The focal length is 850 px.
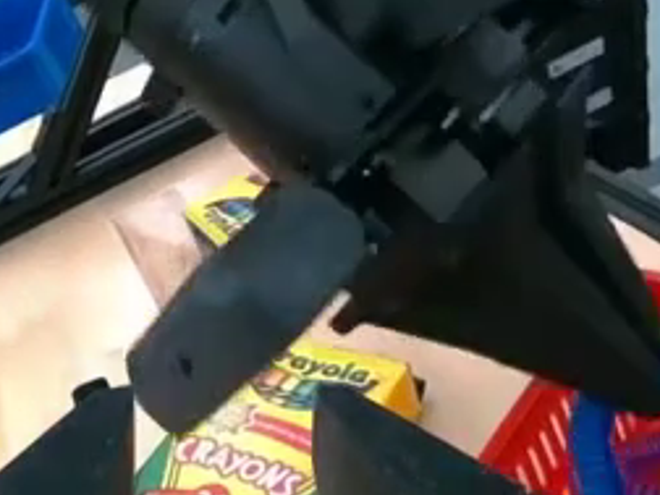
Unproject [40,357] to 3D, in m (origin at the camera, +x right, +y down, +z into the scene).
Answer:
(-0.152, 0.058, 0.425)

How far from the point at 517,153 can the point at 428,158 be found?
0.030 metres

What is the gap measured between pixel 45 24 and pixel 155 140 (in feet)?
4.205

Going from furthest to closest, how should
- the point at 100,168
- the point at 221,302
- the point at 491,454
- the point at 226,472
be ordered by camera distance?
the point at 100,168 > the point at 226,472 > the point at 491,454 > the point at 221,302

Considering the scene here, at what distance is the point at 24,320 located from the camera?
0.455 m

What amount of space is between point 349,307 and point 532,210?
0.048 meters

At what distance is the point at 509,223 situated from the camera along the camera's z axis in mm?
207

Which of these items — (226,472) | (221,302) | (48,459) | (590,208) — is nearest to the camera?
(48,459)

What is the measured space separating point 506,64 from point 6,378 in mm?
319

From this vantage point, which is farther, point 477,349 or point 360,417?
point 477,349

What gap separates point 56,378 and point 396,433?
351 millimetres

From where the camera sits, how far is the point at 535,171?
0.214 m

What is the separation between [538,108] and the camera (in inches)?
8.35

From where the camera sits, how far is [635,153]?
72.2cm

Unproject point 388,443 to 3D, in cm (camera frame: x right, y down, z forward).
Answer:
(0.5, 2.0, 8.7)

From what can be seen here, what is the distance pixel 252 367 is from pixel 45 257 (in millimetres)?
392

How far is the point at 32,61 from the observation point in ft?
5.238

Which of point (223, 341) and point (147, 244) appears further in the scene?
point (147, 244)

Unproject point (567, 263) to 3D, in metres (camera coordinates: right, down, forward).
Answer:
(0.054, 0.004, 0.215)

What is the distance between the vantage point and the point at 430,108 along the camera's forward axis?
192 mm

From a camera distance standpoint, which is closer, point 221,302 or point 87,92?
point 221,302

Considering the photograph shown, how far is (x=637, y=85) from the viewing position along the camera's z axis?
68.9cm

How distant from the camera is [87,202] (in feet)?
1.785
